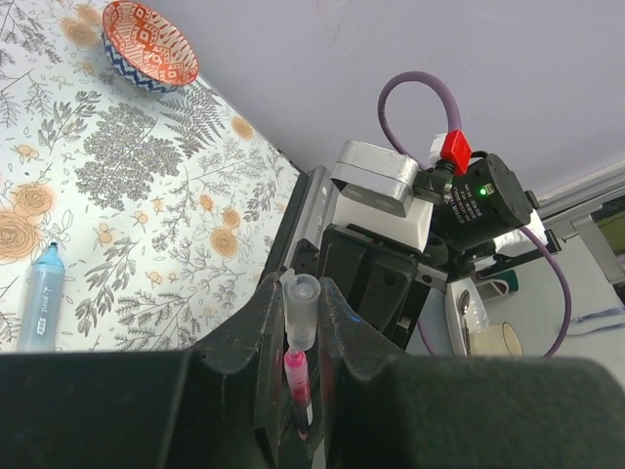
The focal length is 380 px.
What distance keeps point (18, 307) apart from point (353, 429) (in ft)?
1.11

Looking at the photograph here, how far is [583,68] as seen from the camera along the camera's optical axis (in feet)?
1.69

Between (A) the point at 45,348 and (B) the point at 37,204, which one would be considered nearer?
(A) the point at 45,348

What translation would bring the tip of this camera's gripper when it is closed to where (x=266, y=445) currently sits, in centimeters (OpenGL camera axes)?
(-0.6, -2.3, 7.4)

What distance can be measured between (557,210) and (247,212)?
1.708 feet

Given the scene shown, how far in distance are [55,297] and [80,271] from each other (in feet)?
0.13

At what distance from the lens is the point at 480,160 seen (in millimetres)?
264

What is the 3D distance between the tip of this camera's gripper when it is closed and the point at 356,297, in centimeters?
9.3

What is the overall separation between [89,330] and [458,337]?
2.280 feet

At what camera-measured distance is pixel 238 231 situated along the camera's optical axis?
1.655ft

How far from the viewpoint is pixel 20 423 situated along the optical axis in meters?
0.03

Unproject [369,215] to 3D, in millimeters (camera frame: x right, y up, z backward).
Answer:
(39, 14, -234)

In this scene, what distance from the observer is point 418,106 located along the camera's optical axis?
598mm

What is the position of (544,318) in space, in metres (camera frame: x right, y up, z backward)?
(1.487, -0.496, -2.354)

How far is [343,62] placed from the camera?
1.874 ft

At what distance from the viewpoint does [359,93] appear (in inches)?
23.68

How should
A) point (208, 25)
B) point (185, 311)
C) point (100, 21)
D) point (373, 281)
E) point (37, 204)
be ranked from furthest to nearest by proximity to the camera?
1. point (208, 25)
2. point (100, 21)
3. point (185, 311)
4. point (37, 204)
5. point (373, 281)

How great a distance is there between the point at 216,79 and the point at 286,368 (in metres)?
0.57

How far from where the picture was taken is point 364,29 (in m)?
0.53

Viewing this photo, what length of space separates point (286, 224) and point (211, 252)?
6.12 inches

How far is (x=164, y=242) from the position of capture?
41.7cm

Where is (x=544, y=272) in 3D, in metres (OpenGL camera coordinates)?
(1.611, -0.229, -2.552)

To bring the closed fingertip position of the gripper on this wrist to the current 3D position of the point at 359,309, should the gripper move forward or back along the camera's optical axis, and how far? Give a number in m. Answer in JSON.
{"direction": "forward", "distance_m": 0.077}

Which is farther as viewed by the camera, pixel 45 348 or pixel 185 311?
pixel 185 311

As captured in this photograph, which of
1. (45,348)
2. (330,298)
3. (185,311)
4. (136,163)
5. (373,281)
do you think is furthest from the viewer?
(136,163)

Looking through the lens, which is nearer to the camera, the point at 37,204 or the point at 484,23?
the point at 37,204

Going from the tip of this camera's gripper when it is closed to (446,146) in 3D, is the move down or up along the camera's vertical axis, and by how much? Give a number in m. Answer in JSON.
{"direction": "up", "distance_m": 0.066}
